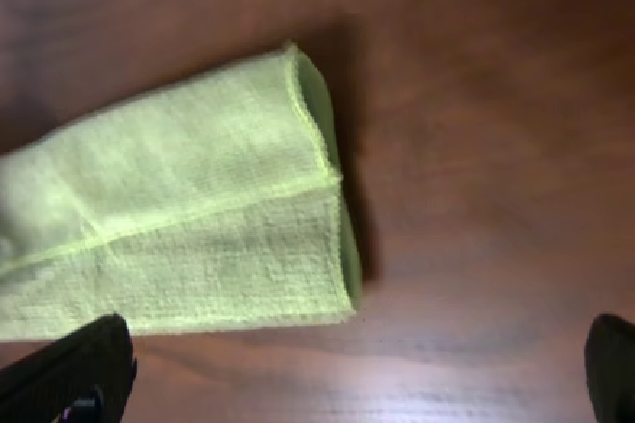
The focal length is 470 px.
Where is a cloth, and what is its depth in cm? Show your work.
Position in the image: (164, 212)
Edge pixels: (135, 100), (150, 331)
Apparent size = √((150 - 135)² + (331 - 100)²) = 231 px
Real size ≈ 10.9 cm
Depth = focal length × real size / apparent size = 470 × 10.9 / 231 = 22.2 cm
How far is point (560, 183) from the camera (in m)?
0.16
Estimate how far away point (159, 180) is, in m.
0.22
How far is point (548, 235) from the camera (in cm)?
15.8
